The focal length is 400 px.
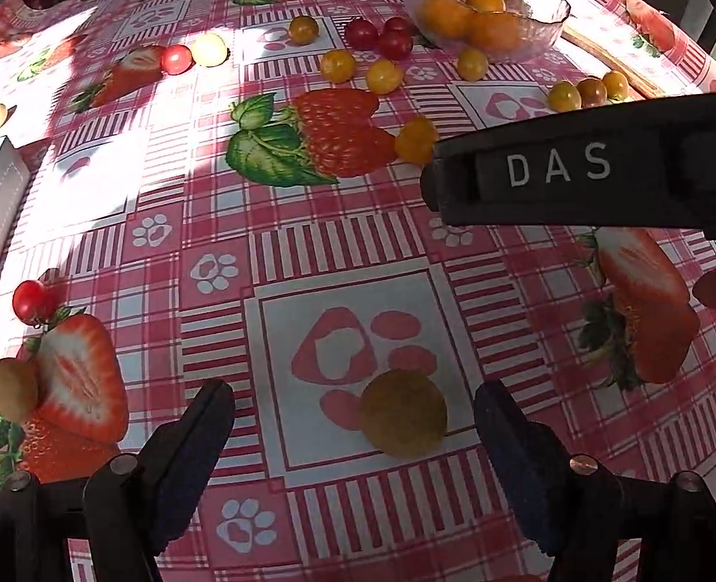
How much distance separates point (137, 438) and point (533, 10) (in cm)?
38.4

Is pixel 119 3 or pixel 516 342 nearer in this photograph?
pixel 516 342

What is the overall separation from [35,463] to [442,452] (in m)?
0.154

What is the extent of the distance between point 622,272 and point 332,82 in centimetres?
18.5

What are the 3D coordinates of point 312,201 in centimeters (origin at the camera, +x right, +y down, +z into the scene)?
(-1.9, -3.8, 16.6)

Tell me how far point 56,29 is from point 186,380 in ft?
1.724

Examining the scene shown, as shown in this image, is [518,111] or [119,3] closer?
[518,111]

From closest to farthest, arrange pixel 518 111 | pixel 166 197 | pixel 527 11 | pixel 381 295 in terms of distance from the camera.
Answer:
pixel 381 295 → pixel 166 197 → pixel 518 111 → pixel 527 11

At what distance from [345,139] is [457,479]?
0.158m

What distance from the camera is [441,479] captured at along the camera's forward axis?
0.375ft

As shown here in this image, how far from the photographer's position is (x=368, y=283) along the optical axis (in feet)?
0.485

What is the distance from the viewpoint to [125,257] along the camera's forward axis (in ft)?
0.496

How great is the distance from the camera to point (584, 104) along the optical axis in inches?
8.19

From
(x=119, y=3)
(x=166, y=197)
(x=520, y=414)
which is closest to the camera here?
(x=520, y=414)

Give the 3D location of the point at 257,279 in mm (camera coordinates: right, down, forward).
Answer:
(-38, -4, 147)

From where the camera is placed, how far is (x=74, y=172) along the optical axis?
0.177 meters

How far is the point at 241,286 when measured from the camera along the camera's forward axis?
0.146 meters

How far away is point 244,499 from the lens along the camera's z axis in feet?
0.359

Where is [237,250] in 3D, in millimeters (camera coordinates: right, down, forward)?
(-48, -16, 153)

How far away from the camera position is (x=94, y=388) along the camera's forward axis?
0.123 m

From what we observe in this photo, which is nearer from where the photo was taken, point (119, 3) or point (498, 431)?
point (498, 431)

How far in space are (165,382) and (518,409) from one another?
114mm

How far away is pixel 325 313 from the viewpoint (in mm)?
141
